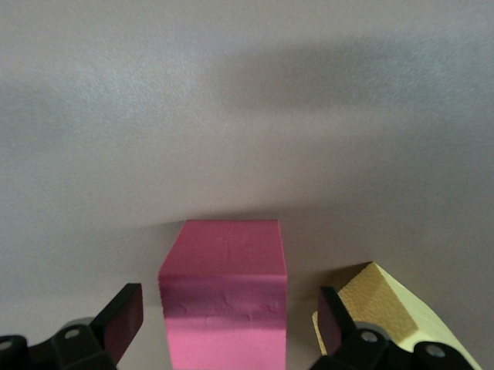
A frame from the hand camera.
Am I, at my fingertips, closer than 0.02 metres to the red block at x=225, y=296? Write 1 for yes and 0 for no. 0
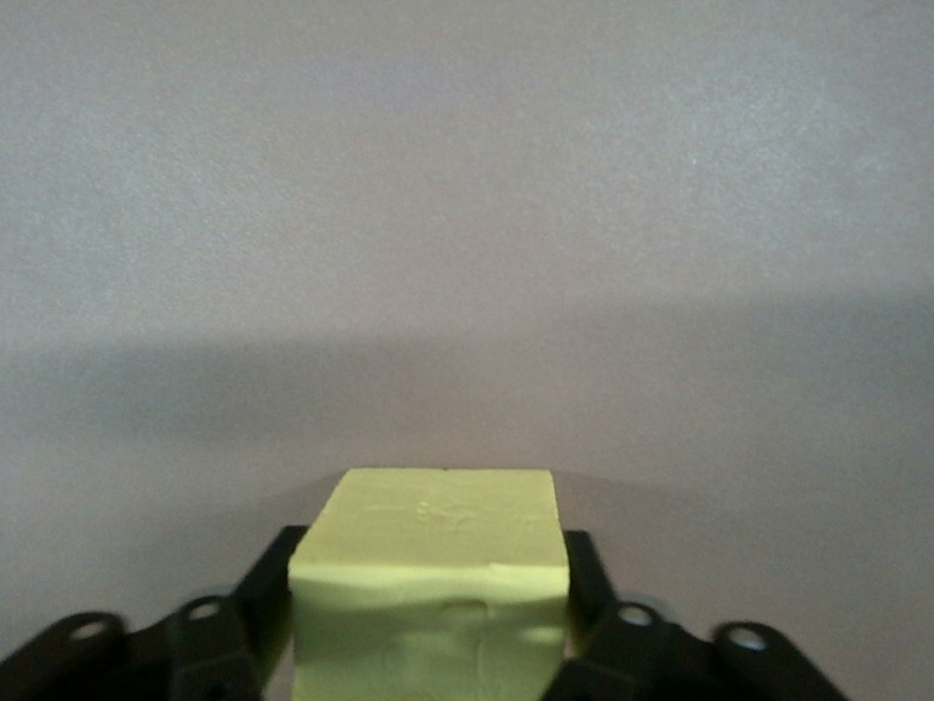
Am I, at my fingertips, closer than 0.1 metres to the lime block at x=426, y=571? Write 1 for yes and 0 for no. 1
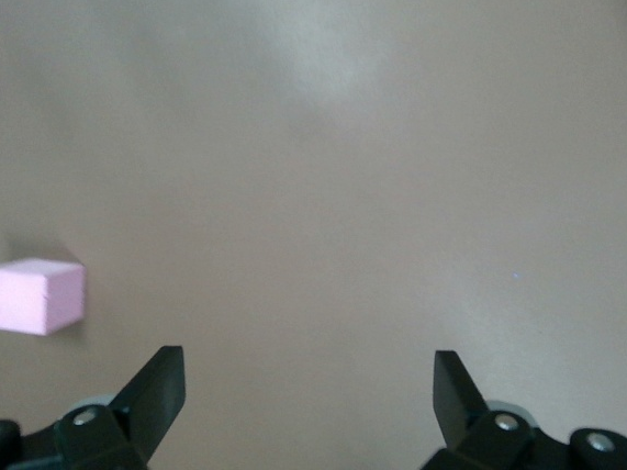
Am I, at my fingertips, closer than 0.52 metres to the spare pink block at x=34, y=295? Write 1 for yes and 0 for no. 1
